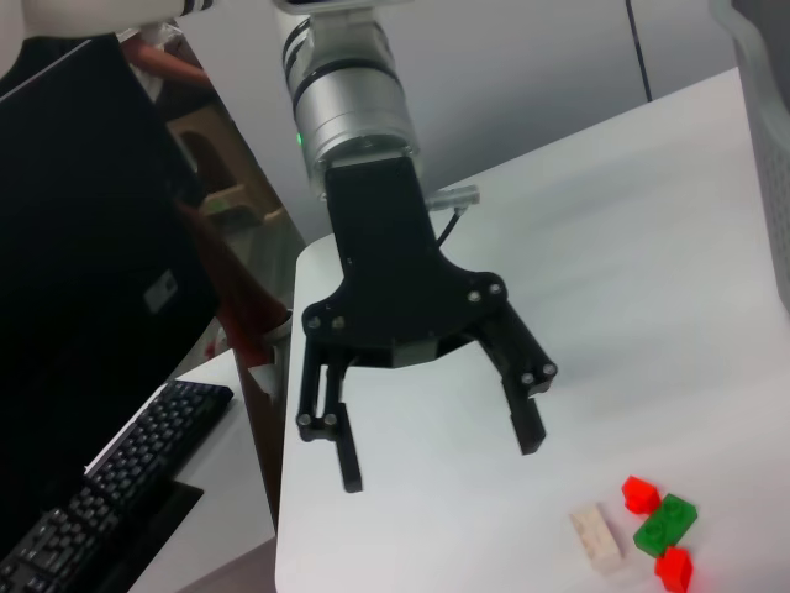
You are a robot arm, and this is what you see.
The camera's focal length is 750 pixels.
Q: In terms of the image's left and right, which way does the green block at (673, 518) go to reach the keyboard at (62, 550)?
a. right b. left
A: b
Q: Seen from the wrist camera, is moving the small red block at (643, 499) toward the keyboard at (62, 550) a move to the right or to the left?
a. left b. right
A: a
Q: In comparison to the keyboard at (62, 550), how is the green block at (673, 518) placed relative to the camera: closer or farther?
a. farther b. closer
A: b
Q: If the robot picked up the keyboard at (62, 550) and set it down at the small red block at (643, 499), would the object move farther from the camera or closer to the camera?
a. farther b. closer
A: b
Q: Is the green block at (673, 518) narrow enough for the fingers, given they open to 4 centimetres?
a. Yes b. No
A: a
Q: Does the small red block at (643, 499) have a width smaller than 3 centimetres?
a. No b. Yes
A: b
